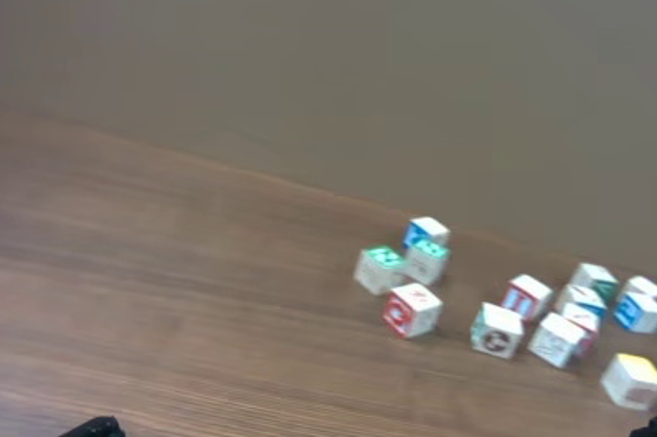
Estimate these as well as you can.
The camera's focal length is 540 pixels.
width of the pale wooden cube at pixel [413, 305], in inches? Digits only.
1.7
